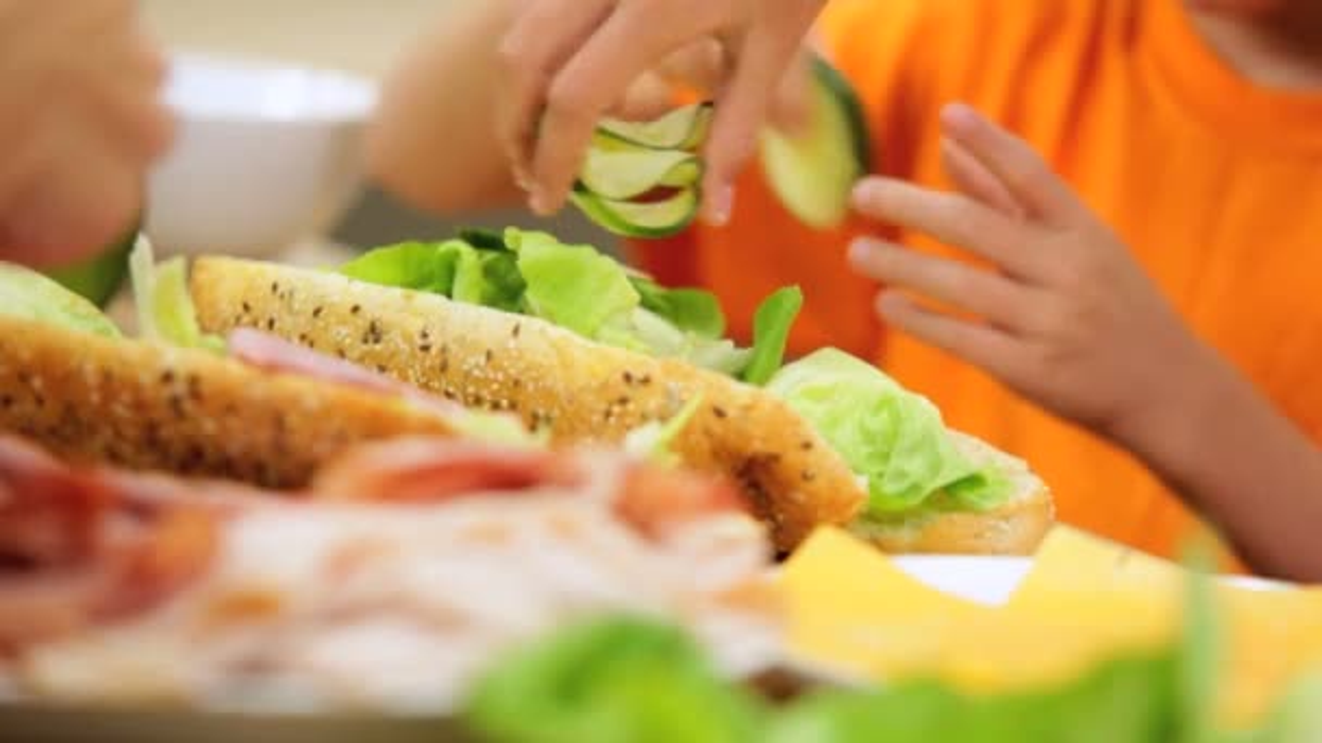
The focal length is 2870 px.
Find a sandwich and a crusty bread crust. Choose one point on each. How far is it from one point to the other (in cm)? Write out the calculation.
Sandwich: pixel (649, 374), depth: about 76.0 cm
Crusty bread crust: pixel (544, 383), depth: about 76.5 cm
Difference across the image: about 2.8 cm
Depth difference = 76.5 - 76.0 = 0.5 cm
Distance = sqrt(difference across the image^2 + depth difference^2) = sqrt(2.8^2 + 0.5^2) = 2.8 cm
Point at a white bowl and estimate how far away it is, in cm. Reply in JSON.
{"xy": [257, 155], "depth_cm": 125.4}
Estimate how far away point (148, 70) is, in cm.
90.5
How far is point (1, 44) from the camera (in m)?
0.897
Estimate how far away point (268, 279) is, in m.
0.815
